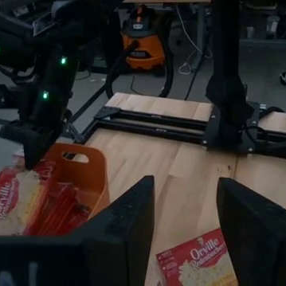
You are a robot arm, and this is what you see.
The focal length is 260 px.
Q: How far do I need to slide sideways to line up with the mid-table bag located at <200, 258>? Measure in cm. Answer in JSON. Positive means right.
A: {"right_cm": 4.7}
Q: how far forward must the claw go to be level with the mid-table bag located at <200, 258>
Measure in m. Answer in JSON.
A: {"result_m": 0.246}
